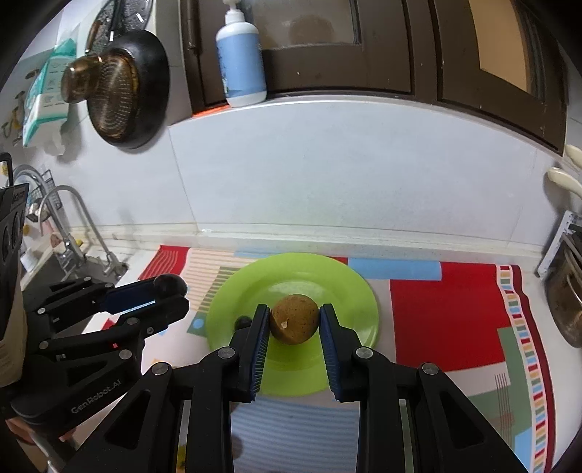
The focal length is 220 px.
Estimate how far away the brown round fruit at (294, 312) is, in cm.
11.6
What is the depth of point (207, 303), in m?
0.310
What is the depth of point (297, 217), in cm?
33.7
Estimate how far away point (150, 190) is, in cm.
35.5
